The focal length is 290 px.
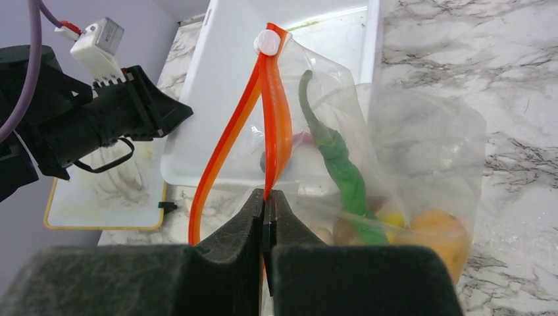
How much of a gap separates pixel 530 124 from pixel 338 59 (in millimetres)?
303

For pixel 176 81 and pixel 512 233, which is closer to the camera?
pixel 512 233

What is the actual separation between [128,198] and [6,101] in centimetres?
34.8

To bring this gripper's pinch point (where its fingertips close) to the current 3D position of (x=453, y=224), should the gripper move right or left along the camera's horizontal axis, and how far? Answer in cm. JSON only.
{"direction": "right", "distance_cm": 22.0}

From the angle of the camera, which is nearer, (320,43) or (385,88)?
(385,88)

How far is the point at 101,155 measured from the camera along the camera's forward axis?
59.5 centimetres

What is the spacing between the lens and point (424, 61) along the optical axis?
1.458 ft

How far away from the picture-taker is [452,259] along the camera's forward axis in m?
0.336

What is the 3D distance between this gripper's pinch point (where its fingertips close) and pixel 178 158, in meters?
0.324

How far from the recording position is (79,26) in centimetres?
68.0

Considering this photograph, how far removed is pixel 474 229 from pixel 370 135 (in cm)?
17.5

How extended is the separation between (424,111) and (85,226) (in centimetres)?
63.0

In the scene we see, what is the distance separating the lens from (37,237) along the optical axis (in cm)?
63.9

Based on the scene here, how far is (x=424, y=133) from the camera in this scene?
398 mm

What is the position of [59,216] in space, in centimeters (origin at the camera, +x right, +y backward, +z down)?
(-42.1, -53.5, 10.7)

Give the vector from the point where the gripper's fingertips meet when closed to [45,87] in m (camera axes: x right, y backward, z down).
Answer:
(-0.229, -0.132, -0.090)

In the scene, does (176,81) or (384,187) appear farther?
(176,81)

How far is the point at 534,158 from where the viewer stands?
337 millimetres

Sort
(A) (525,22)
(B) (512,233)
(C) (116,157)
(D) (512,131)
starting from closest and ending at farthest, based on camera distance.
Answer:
(B) (512,233) < (D) (512,131) < (A) (525,22) < (C) (116,157)

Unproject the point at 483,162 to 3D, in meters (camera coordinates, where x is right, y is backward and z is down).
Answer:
(0.260, -0.362, 0.003)

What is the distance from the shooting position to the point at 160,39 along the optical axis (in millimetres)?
861

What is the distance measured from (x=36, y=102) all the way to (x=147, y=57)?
62.3cm

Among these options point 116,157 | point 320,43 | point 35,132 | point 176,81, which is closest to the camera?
point 35,132

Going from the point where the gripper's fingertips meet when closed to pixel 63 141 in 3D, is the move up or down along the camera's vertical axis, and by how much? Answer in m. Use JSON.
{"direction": "up", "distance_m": 0.039}

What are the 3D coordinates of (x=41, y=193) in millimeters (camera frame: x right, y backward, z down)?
(-541, -635, 76)

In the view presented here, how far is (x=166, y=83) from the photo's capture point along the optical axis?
2.593ft

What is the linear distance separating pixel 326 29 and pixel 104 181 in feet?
1.785
